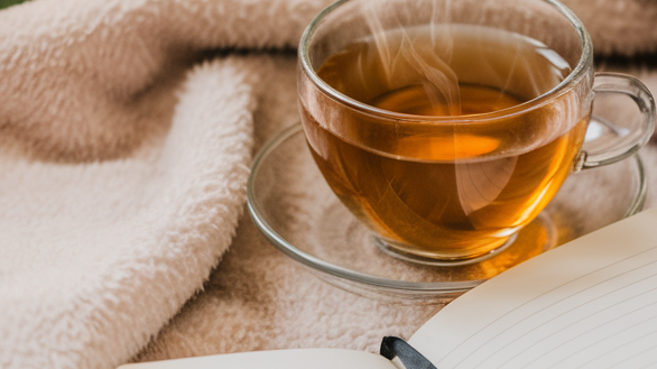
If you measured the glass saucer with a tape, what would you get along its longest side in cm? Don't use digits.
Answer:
fifteen centimetres
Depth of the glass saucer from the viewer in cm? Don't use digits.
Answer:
fifty-eight centimetres
